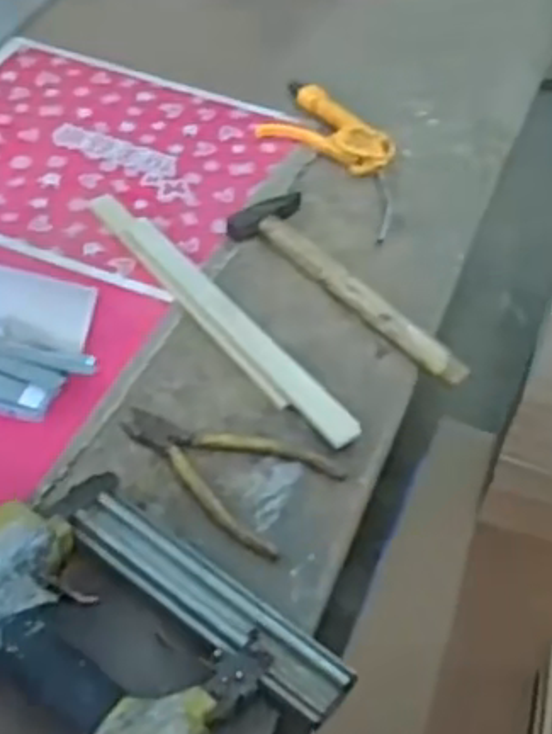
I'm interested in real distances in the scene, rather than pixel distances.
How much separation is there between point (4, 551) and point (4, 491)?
3.98 inches

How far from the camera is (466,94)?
1002 mm

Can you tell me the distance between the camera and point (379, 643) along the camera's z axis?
857 millimetres

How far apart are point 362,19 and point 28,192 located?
458 millimetres

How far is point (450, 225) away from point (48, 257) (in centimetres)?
34.5

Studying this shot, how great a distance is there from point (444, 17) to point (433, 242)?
15.44 inches

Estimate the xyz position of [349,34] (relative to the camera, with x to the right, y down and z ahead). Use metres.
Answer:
(0.079, -0.359, 1.091)

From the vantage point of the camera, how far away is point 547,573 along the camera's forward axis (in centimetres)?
95.9

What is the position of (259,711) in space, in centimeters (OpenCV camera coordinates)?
(-1.0, 19.7, 55.1)

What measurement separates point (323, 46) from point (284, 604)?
0.682 m

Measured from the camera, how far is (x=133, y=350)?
2.415ft

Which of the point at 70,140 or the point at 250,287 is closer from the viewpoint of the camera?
the point at 250,287

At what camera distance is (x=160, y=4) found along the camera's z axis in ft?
3.652

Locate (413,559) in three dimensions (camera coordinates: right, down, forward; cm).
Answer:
(12.7, 17.9, 89.9)

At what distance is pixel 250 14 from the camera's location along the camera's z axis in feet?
3.648

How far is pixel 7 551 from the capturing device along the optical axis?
55.6 centimetres

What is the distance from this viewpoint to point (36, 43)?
3.405 ft

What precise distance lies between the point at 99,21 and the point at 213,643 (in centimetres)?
76.1

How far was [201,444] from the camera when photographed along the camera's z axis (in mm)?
676

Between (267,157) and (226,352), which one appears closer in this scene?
(226,352)
